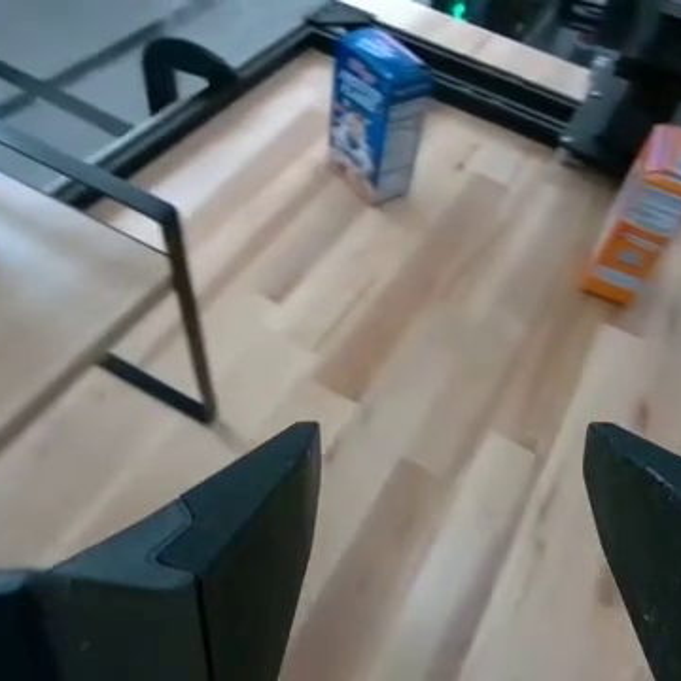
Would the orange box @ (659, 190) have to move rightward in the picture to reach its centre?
no
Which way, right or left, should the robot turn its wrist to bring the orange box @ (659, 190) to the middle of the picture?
right
